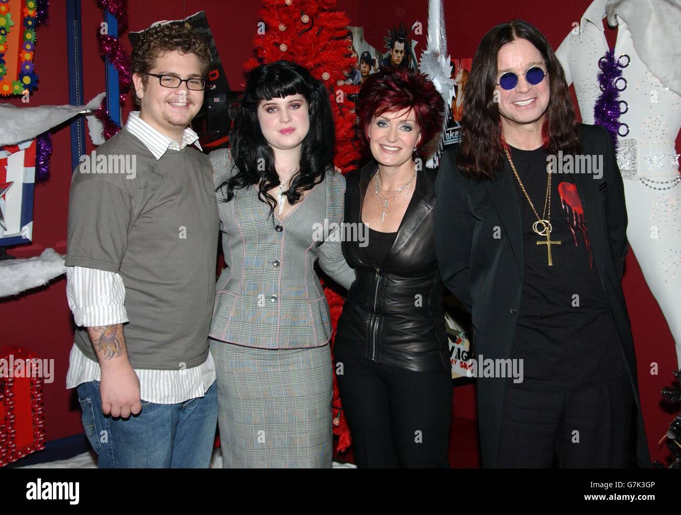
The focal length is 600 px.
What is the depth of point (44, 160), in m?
3.490
